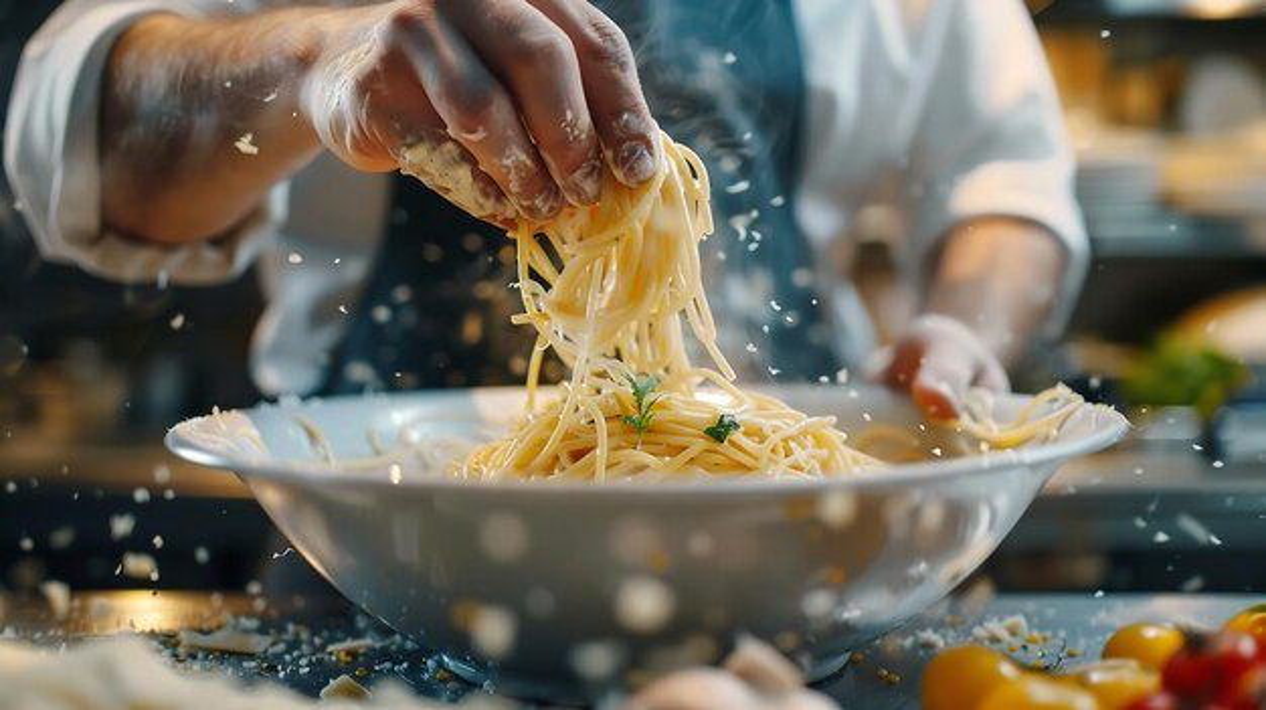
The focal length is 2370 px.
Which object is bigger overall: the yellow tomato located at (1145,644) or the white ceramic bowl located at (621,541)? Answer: the white ceramic bowl
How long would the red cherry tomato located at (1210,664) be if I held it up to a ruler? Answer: roughly 3.5 cm
